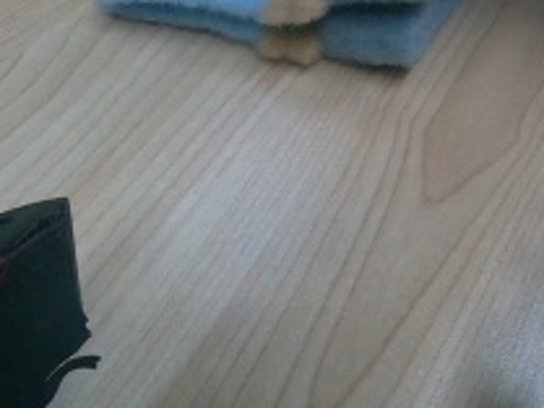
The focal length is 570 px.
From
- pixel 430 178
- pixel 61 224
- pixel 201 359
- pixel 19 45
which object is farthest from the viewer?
pixel 19 45

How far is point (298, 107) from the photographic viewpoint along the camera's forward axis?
0.158 metres

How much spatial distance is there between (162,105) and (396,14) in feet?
0.228

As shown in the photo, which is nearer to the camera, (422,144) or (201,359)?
(201,359)

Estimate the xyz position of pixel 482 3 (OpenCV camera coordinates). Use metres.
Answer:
(0.069, -0.066, 0.182)

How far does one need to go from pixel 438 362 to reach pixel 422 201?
41 millimetres

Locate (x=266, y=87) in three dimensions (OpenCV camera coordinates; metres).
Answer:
(-0.001, -0.034, 0.164)

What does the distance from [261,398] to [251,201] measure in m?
0.049

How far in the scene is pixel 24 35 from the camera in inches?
7.17

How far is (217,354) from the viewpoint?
0.386 ft

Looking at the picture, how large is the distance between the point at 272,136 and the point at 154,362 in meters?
0.067

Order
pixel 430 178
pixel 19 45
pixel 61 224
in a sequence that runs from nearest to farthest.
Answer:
pixel 61 224
pixel 430 178
pixel 19 45

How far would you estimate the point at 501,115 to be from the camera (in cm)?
15.3

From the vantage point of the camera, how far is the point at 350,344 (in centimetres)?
11.8

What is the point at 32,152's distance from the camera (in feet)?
0.502

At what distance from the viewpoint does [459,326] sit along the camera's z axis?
0.389 ft

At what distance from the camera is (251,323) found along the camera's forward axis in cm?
12.1

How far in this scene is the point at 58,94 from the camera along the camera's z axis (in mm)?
166

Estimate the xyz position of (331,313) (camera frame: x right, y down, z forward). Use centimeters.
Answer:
(1.3, 2.4, 12.2)

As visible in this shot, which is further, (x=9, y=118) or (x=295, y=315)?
(x=9, y=118)

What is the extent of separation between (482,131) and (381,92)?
30mm

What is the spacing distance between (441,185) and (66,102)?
106 mm

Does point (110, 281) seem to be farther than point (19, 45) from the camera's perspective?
No
